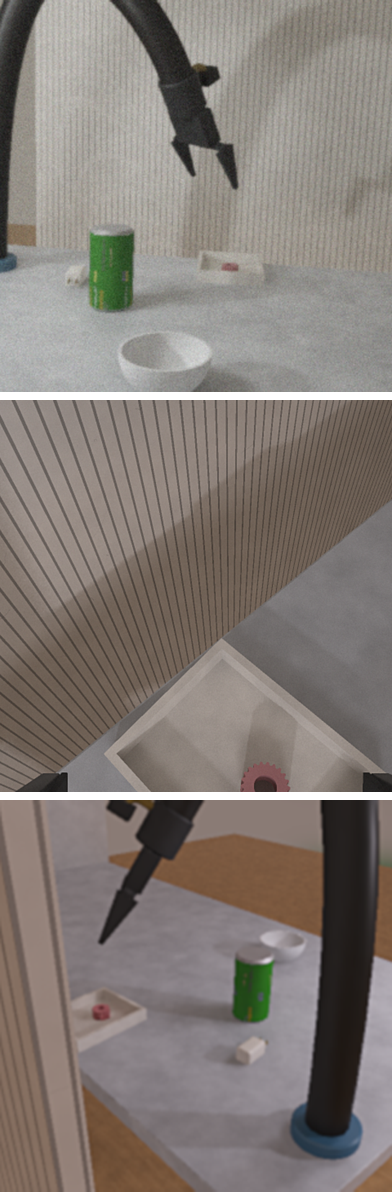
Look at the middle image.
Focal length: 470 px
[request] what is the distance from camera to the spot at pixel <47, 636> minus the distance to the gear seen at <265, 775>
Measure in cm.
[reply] ~24.9 centimetres
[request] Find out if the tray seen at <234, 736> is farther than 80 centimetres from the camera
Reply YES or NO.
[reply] NO
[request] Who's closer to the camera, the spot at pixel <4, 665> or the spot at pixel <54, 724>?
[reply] the spot at pixel <4, 665>
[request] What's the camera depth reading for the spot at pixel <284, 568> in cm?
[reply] ~95.0 centimetres
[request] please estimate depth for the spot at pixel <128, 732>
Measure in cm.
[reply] ~32.8 centimetres
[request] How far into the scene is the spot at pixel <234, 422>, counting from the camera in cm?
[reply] ~53.7 centimetres
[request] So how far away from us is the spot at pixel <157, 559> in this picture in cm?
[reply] ~61.4 centimetres
